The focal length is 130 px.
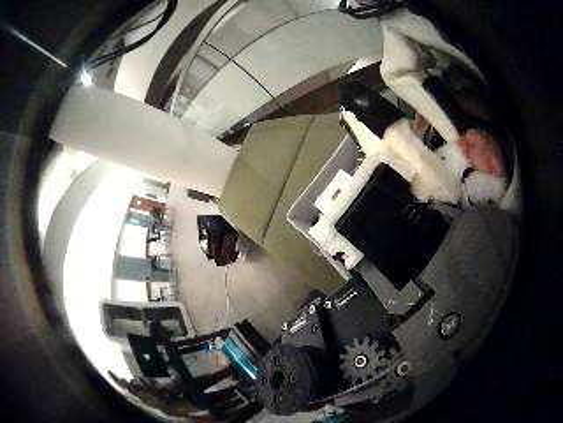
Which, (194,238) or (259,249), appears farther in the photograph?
(194,238)

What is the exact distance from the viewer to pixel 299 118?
2.185 ft

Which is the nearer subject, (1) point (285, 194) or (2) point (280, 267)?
(1) point (285, 194)

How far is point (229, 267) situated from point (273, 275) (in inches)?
27.52

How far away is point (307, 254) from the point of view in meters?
0.486

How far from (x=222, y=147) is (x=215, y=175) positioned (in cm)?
28.1

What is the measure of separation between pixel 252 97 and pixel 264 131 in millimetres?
3277

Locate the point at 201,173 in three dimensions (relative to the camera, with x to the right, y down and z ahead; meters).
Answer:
(-0.639, -0.288, 0.978)

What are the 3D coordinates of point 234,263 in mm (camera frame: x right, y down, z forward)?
(-526, 649, 1463)

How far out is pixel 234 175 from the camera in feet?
3.053

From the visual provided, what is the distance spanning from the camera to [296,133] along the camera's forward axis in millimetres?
655

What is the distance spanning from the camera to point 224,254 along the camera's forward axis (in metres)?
1.115

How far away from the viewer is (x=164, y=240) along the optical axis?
4275 mm

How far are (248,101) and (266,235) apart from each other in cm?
400.3

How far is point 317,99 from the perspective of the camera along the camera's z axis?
275.7 cm

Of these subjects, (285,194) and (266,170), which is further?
(266,170)

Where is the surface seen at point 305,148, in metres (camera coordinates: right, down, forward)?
(0.124, -0.287, 0.601)

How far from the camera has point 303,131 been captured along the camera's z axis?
628mm

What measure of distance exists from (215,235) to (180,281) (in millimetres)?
3252

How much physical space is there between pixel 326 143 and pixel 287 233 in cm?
43.1

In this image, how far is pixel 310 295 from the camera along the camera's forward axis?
55.2 centimetres

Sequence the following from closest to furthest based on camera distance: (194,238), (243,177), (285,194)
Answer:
1. (285,194)
2. (243,177)
3. (194,238)

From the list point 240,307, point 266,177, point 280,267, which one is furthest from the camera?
point 240,307
